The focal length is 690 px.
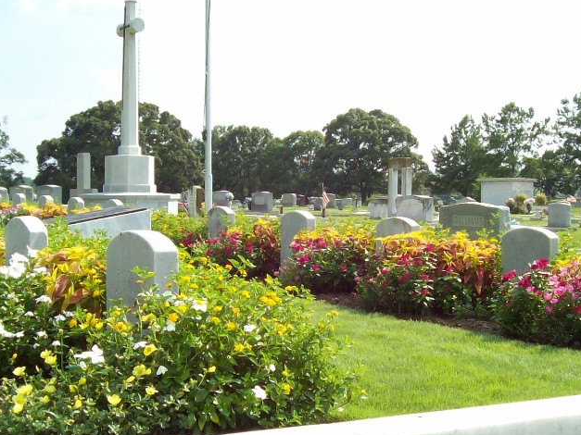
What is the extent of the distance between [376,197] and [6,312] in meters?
28.9

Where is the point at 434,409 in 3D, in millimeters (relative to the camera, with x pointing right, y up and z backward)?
(880, -1178, -4252)

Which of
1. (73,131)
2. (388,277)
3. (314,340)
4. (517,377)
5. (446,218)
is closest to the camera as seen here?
(314,340)

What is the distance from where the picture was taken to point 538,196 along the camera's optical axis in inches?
1557

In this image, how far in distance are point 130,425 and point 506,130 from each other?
5911cm

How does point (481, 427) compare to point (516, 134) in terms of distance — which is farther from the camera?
point (516, 134)

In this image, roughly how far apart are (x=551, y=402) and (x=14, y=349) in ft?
11.3

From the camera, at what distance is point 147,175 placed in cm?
1899

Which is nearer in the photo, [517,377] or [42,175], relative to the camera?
[517,377]

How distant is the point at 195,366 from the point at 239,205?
1473 inches

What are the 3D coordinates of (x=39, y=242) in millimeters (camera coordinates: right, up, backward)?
(-2283, -222, -6224)

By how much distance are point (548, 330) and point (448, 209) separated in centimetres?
476

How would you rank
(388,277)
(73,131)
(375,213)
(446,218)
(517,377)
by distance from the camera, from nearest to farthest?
(517,377) < (388,277) < (446,218) < (375,213) < (73,131)

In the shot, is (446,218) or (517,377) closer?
(517,377)

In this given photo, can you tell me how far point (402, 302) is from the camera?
791 cm

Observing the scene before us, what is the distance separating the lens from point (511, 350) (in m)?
6.04

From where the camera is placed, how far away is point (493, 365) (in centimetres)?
548

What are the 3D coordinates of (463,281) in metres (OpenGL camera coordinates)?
(1.97, -0.73, -7.84)

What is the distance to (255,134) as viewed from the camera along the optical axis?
63.1 meters

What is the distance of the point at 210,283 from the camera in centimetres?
439

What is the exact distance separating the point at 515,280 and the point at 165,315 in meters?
4.04

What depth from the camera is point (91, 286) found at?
15.8 feet

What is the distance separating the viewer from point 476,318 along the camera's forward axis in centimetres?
752
